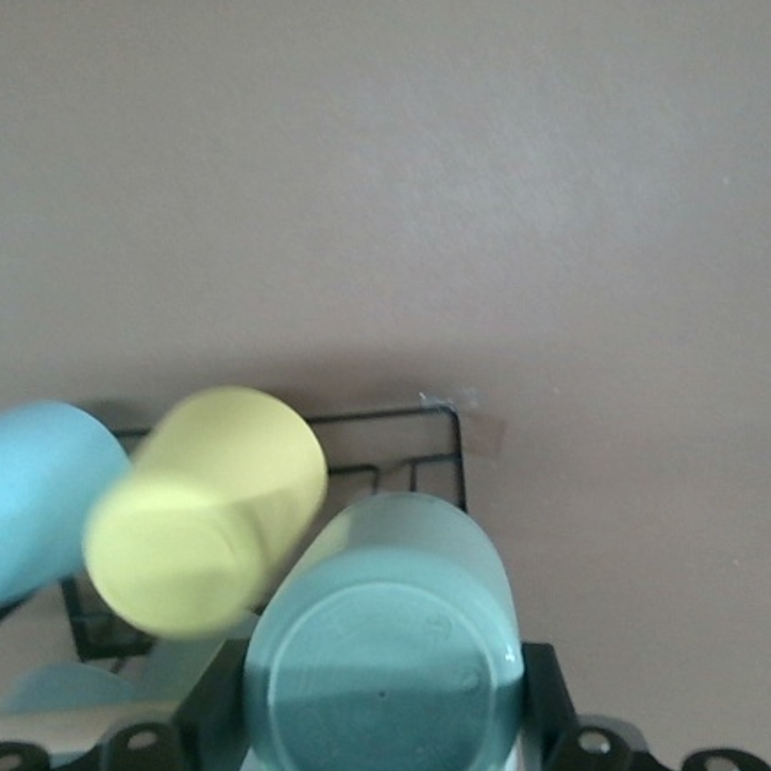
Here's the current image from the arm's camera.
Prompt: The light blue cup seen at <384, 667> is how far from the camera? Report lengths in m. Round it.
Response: About 0.14 metres

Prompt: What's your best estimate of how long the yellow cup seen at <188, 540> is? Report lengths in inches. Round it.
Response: About 4 inches

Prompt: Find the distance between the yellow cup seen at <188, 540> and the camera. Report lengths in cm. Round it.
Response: About 21 centimetres

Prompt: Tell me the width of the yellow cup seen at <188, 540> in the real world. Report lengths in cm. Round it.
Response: About 6 centimetres

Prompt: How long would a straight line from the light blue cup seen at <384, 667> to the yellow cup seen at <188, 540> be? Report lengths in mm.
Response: About 105 millimetres

